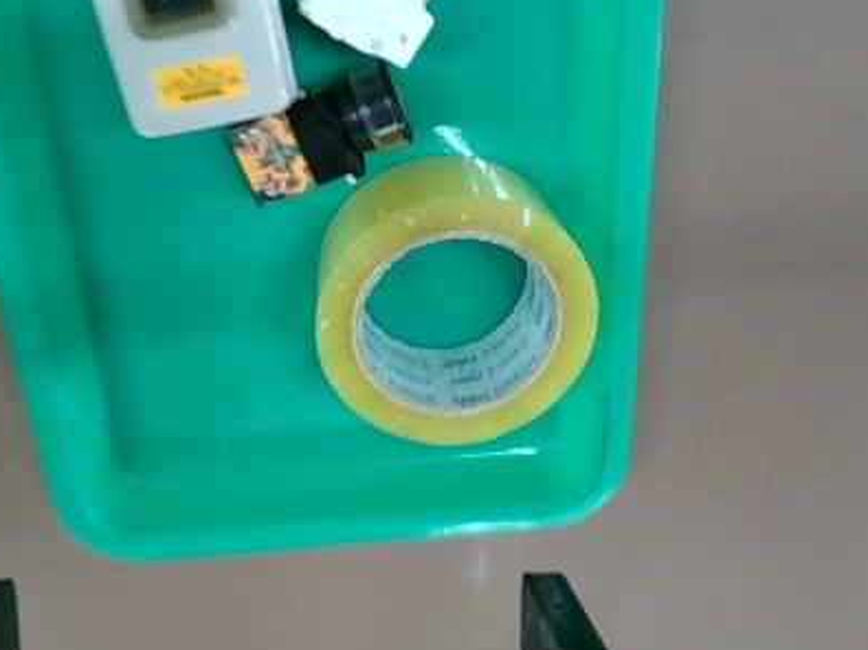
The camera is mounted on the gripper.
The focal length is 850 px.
To point right at the green tray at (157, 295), the image-frame shift for the gripper is up.
Along the gripper's pointing direction, the tape at (464, 394) lies ahead of the fingertips by 19.5 centimetres.
In the left-right direction, the green tray is displaced from the claw by 6.5 centimetres left.
